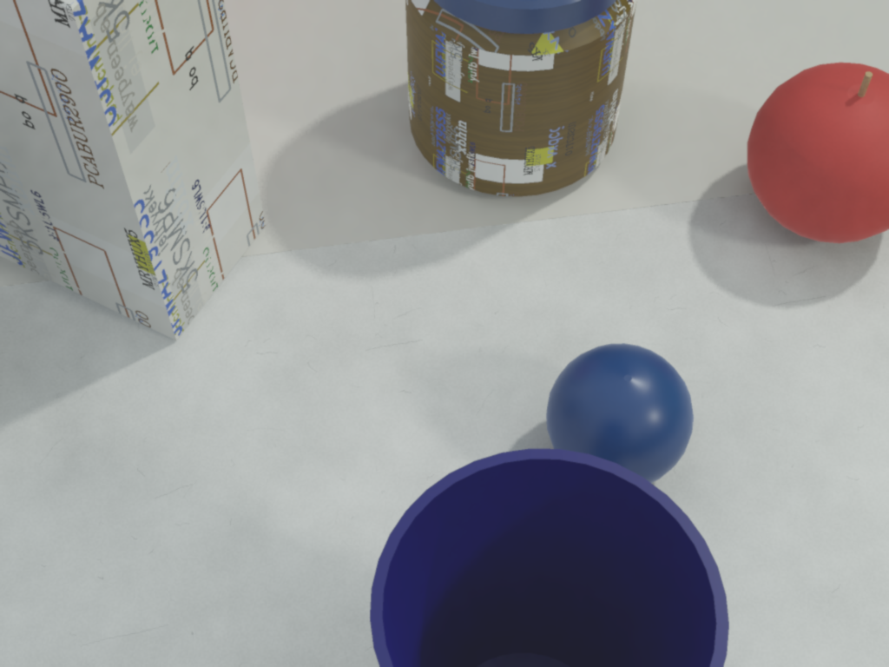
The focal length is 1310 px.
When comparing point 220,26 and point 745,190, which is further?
point 745,190

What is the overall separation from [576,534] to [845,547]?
12.9 cm

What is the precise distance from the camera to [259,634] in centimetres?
42.1

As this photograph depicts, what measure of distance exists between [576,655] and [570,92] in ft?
0.647

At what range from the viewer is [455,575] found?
1.183ft

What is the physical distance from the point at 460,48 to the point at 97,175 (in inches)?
5.20

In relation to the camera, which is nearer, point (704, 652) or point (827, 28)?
point (704, 652)

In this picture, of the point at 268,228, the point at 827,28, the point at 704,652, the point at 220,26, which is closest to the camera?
the point at 704,652

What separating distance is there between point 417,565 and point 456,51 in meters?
0.200

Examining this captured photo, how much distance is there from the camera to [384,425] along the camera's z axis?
463 mm

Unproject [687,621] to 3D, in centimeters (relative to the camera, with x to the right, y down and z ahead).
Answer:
(6.1, 7.3, 33.0)

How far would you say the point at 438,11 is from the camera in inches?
17.94

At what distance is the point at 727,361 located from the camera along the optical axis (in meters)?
0.478

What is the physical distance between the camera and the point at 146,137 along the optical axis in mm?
406

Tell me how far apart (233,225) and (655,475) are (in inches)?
7.13

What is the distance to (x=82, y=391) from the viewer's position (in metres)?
0.471

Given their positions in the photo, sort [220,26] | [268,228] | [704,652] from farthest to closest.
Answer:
[268,228], [220,26], [704,652]

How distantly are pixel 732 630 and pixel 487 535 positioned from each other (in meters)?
0.113

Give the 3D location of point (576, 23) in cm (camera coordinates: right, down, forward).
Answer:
(4.5, -10.6, 44.7)

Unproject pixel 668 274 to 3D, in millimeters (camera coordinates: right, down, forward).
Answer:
(86, -23, 500)

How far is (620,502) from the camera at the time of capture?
1.102 feet

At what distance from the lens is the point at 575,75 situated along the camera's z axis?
0.463 m
